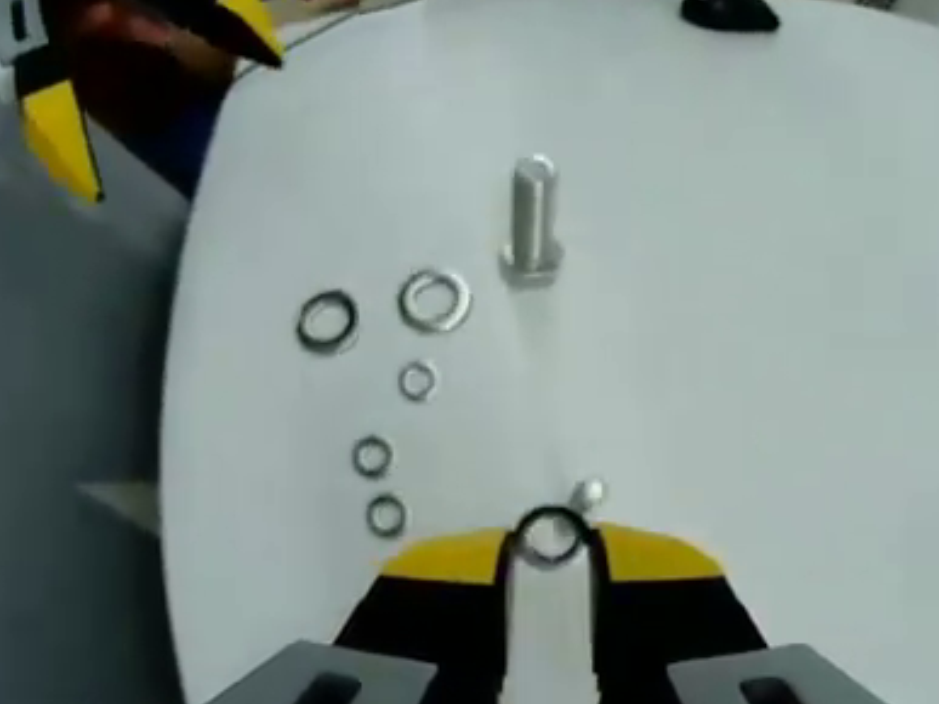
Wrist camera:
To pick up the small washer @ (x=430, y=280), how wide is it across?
3.6 centimeters
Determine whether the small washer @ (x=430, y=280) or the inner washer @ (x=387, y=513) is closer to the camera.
the inner washer
